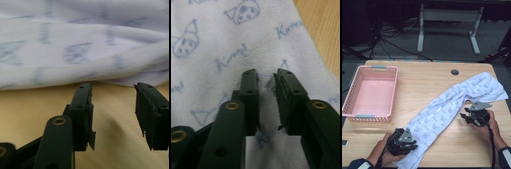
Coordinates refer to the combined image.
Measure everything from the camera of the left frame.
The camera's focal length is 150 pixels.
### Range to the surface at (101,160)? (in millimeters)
113

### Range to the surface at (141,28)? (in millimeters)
174

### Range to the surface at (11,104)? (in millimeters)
135

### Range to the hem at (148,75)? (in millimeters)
149

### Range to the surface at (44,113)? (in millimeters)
131

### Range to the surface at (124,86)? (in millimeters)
145

